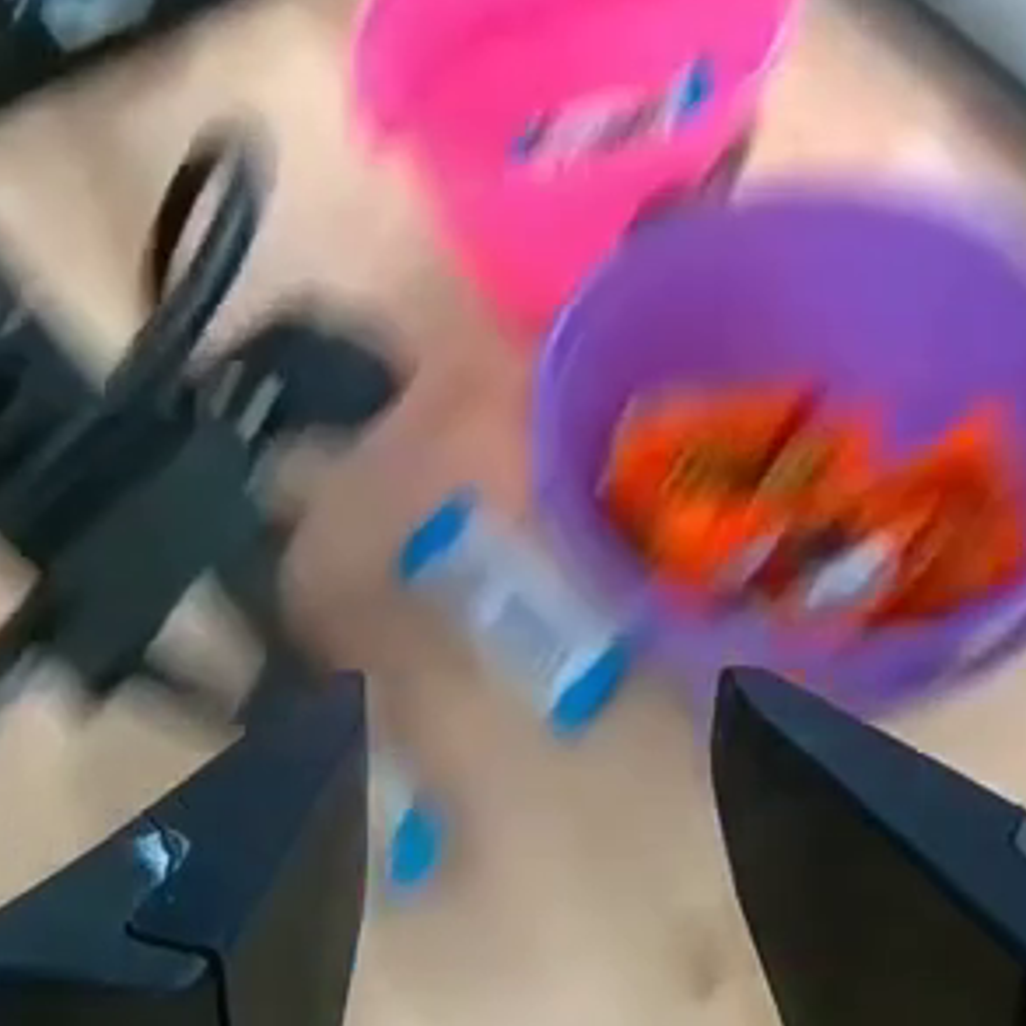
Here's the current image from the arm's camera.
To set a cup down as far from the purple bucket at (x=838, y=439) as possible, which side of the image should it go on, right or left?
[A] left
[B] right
A
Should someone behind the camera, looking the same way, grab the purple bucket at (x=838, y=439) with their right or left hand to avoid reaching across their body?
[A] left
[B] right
B
